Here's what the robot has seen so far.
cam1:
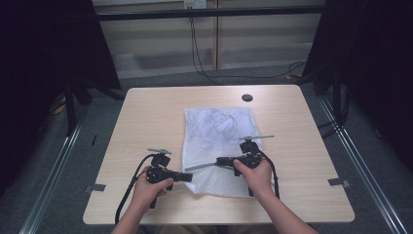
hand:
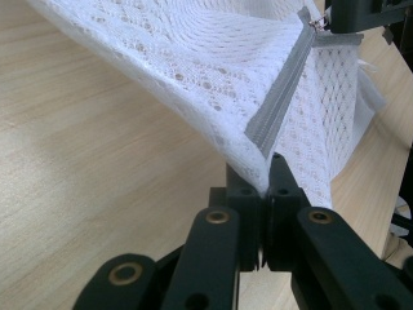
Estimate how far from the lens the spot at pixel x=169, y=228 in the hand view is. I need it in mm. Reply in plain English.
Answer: Its depth is about 126 mm.
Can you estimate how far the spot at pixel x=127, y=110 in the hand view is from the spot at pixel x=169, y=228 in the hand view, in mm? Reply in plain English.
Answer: 57 mm
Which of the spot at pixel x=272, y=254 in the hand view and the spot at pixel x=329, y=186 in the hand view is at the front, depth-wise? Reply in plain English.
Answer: the spot at pixel x=272, y=254 in the hand view
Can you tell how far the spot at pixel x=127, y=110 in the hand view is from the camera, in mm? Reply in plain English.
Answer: Its depth is about 133 mm.
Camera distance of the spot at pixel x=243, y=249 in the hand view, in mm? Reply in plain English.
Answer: That's 76 mm.
